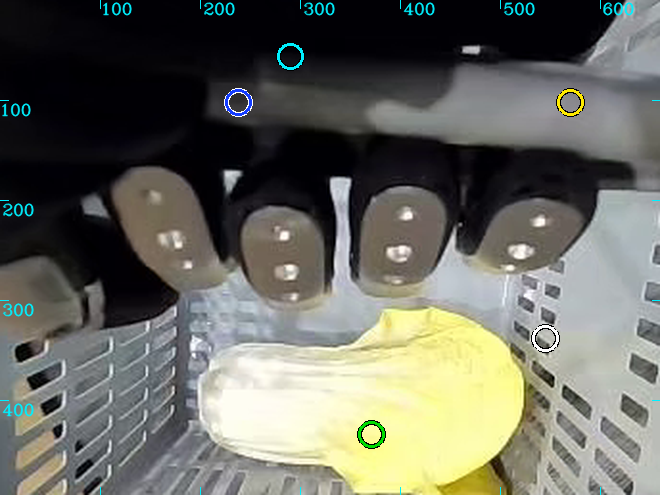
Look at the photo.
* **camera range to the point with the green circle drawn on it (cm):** 33.2
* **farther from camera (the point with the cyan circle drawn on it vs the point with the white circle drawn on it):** point with the white circle drawn on it
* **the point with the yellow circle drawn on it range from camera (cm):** 7.0
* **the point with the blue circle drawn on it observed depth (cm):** 6.9
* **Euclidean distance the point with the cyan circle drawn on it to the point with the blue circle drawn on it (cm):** 0.8
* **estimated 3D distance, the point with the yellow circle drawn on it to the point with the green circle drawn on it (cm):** 29.0
